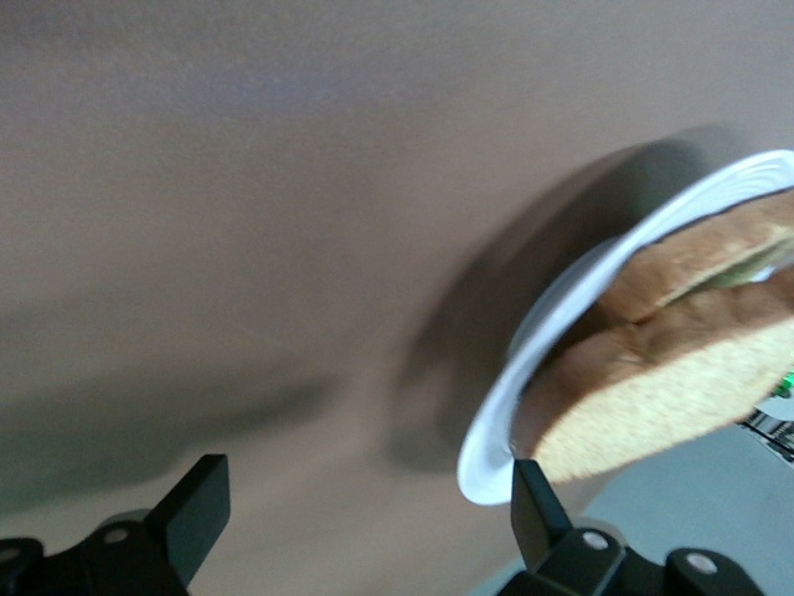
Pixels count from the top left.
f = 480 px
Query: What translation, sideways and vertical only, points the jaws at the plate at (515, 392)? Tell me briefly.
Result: 5.7 cm right and 2.3 cm up should do it.
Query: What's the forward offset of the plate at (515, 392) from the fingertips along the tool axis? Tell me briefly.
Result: Approx. 3.5 cm.
